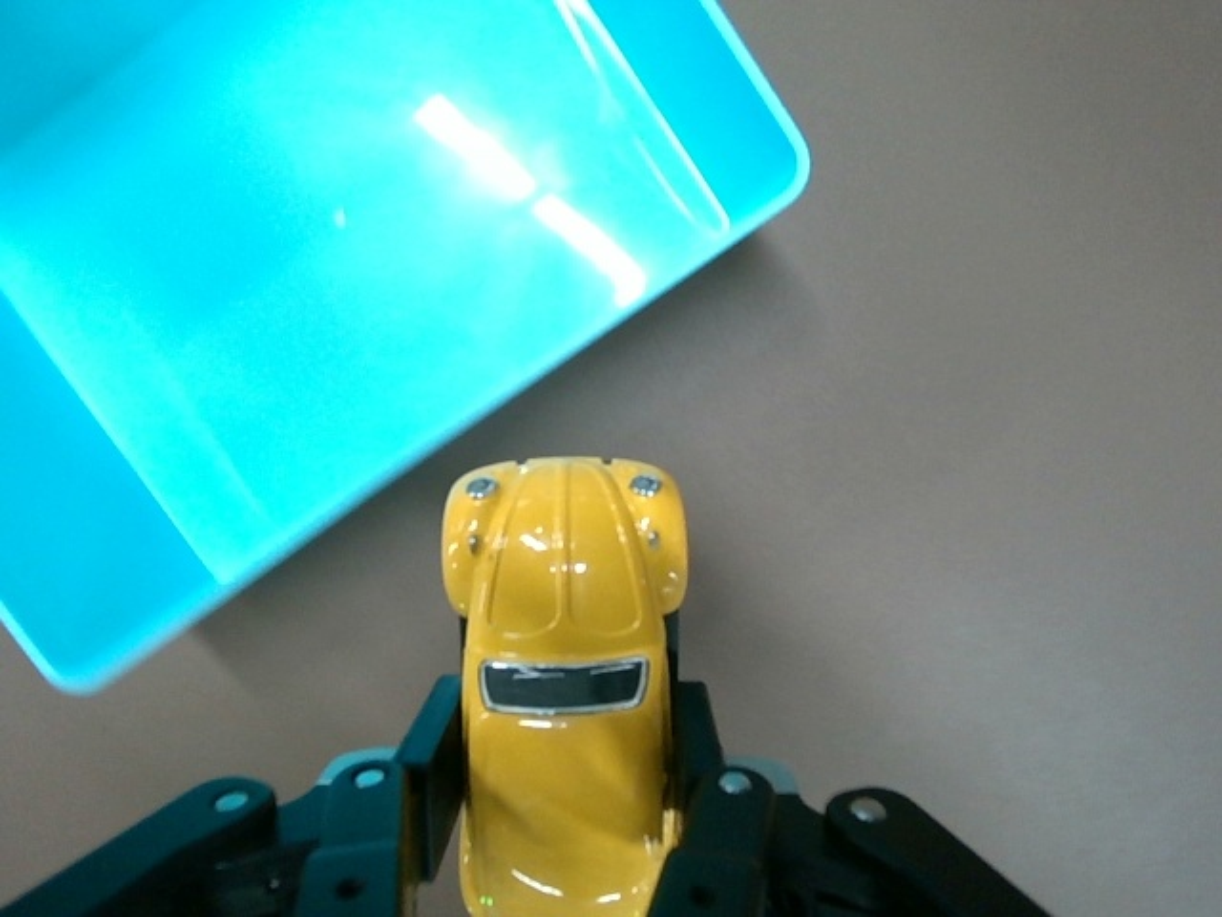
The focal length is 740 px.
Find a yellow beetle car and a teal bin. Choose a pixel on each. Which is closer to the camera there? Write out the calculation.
Yellow beetle car: at (562, 549), depth ≈ 13.6 cm
Teal bin: at (308, 230), depth ≈ 34.3 cm
Comparison: 13.6 < 34.3
Closer: yellow beetle car
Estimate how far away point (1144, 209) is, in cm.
34.0
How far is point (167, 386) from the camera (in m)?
0.350
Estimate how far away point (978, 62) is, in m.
0.335
